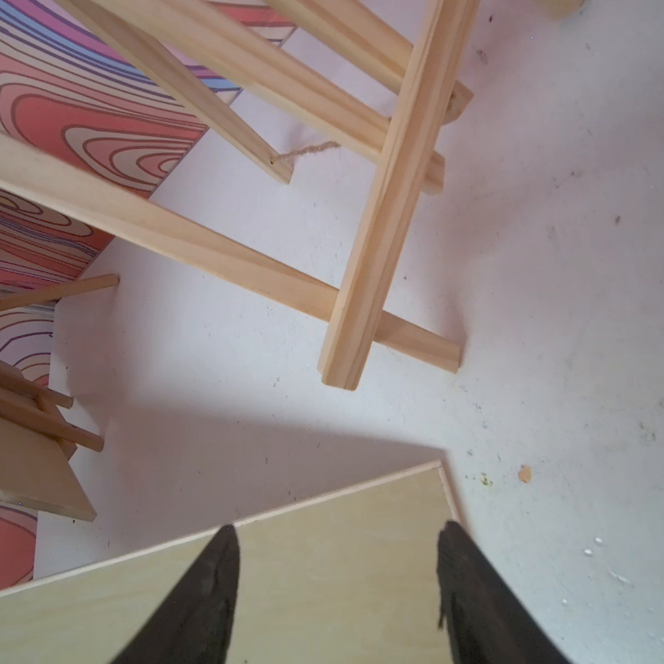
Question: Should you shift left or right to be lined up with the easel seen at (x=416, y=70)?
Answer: Right

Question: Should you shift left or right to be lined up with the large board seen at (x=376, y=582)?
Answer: Right

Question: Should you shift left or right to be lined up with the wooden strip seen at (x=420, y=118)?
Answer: Right

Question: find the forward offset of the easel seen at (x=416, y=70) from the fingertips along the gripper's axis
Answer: ~9.2 centimeters

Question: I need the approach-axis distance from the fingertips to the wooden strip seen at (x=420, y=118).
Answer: ~8.9 centimeters

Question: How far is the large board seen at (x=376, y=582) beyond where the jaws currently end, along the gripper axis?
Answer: ~6.8 centimeters

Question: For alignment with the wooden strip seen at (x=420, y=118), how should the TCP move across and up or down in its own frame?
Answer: 2.7 centimeters right; 9.2 centimeters up

